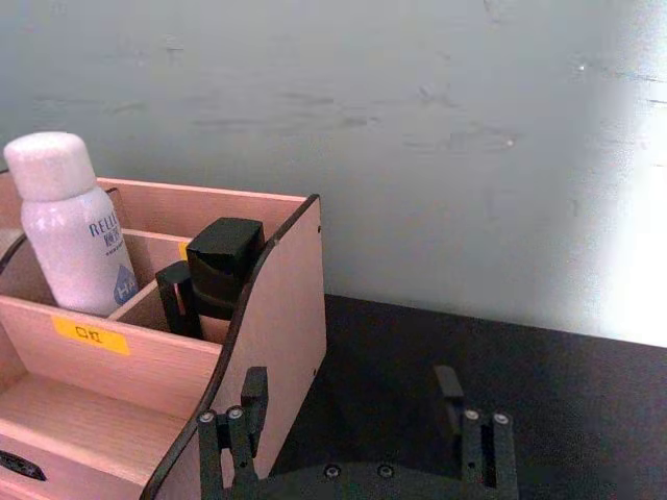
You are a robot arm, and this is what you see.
For this image, determine the depth of the white bottle.
A. 13.1 centimeters B. 21.0 centimeters
B.
Actual length of the white bottle, please.
A. 32.0 centimeters B. 5.7 centimeters C. 18.0 centimeters D. 10.1 centimeters
D.
